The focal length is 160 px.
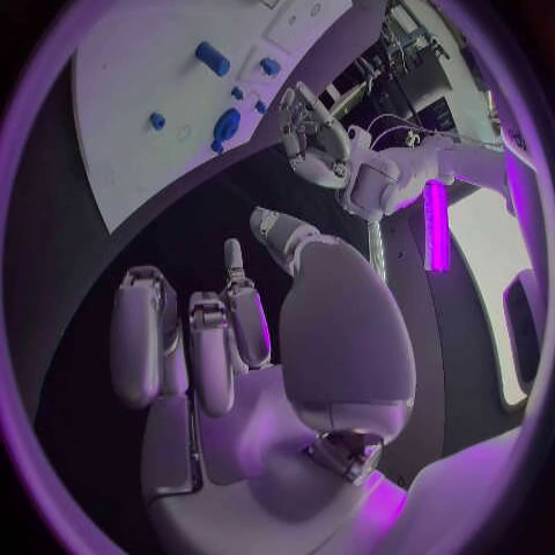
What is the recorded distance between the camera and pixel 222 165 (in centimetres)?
40.7

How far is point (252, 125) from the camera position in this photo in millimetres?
334

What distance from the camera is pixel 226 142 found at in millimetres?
303

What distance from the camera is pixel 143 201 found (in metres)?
0.195

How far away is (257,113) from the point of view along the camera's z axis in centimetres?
30.0

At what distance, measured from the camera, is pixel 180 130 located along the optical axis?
0.162 metres

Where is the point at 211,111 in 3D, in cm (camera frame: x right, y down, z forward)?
(-9.9, -21.2, 18.3)

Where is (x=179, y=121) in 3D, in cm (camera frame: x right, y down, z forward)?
(-12.6, -16.8, 14.8)

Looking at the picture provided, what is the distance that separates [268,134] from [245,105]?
30.6cm

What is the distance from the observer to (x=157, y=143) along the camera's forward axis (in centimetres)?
14.3

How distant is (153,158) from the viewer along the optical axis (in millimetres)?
154

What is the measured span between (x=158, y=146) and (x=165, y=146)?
14mm

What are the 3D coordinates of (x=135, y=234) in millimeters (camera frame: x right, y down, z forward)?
(-279, -70, 238)

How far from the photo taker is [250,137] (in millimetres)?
385
